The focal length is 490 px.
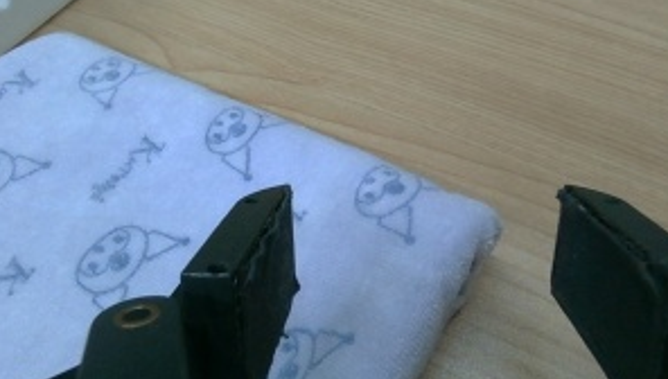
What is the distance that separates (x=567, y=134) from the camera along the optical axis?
16.3 centimetres

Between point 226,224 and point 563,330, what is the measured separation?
0.324 feet

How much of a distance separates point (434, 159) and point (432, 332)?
2.92 inches

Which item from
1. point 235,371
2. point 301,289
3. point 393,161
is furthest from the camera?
point 393,161

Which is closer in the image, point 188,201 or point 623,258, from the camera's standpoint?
point 623,258

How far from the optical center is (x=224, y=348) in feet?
0.225

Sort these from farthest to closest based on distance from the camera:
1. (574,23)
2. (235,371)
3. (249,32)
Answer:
(249,32) → (574,23) → (235,371)

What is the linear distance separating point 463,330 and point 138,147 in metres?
0.114

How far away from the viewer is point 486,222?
4.80 inches

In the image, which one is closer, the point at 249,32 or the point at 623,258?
the point at 623,258

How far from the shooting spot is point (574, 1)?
19.7cm

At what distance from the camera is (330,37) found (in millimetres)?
212

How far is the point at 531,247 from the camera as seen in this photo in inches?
5.67

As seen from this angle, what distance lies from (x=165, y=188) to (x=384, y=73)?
0.094 metres

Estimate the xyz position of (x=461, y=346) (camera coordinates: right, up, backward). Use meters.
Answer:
(0.035, -0.043, -0.133)

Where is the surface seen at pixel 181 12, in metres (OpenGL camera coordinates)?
(-0.071, 0.084, -0.240)

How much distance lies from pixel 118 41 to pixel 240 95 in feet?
0.252

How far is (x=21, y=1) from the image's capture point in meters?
0.238

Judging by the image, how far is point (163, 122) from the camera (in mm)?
166

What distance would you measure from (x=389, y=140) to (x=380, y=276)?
2.85 inches

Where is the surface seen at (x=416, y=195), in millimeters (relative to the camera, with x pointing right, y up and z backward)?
(22, -1, -126)

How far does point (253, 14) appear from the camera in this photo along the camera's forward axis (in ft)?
0.753

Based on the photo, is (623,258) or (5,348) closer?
(623,258)
